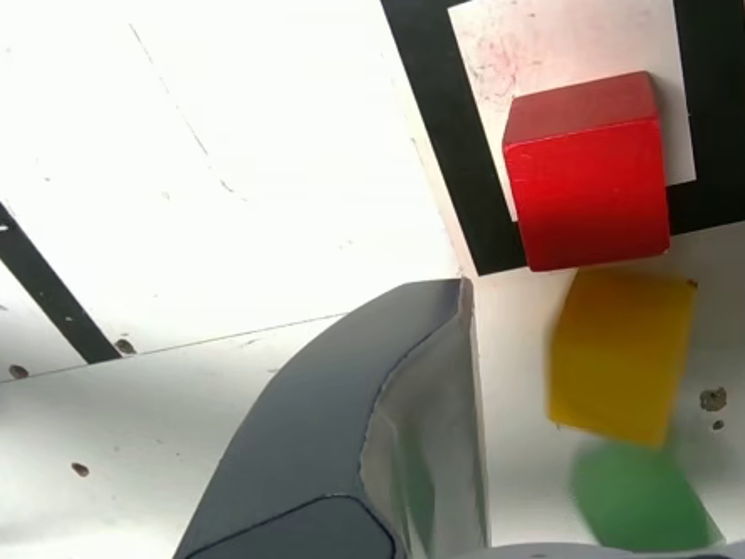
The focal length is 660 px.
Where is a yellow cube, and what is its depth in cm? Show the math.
Position in the image: (618, 346)
Edges: (551, 343), (683, 365)
Apparent size = √((683 − 551)² + (365 − 343)²) = 134 px
Real size ≈ 4.3 cm
Depth = focal length × real size / apparent size = 660 × 4.3 / 134 = 21.2 cm
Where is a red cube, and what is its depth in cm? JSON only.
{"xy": [581, 145], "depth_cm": 16.7}
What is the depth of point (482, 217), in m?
0.227
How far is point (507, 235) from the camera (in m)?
0.230
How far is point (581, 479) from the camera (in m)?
0.301
